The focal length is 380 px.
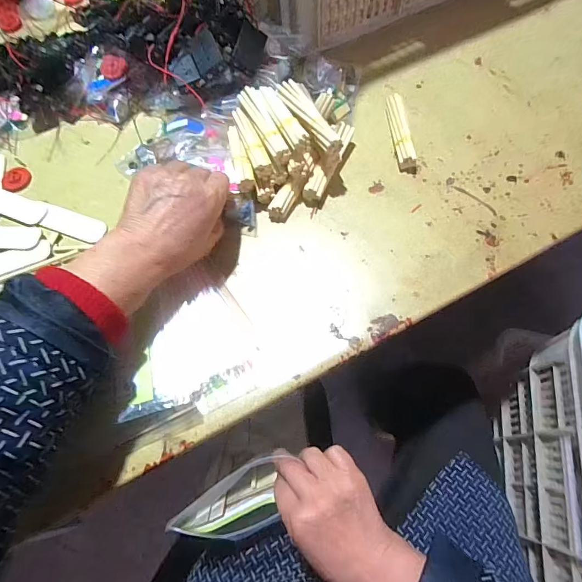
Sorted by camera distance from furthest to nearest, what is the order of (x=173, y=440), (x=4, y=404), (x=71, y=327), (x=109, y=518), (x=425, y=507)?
(x=109, y=518)
(x=425, y=507)
(x=173, y=440)
(x=71, y=327)
(x=4, y=404)

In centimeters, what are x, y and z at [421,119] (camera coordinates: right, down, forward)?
(15.8, -20.6, 45.9)

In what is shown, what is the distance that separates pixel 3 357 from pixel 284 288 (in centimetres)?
22.6

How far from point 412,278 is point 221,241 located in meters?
0.197

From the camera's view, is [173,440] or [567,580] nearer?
[173,440]

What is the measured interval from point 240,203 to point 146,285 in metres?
0.140

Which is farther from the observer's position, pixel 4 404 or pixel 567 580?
pixel 567 580

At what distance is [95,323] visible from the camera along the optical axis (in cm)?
26.8

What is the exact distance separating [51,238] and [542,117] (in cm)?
57.3

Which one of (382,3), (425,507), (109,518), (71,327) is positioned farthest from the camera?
(109,518)

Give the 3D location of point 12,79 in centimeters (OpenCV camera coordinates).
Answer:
(-34.6, -26.4, 49.3)

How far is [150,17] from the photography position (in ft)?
1.471

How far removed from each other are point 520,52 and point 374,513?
575 millimetres

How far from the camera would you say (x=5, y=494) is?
0.752 feet

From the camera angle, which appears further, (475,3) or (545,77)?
(475,3)

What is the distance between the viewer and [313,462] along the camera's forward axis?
346 mm

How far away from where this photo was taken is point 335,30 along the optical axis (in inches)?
20.05

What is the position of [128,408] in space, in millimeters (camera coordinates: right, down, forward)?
(-127, 93, 301)

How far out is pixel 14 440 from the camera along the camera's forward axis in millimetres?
230

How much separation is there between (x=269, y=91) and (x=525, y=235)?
30.7 centimetres

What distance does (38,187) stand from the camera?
1.493 feet

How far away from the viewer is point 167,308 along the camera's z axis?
345 mm

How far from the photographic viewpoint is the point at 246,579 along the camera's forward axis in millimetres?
399
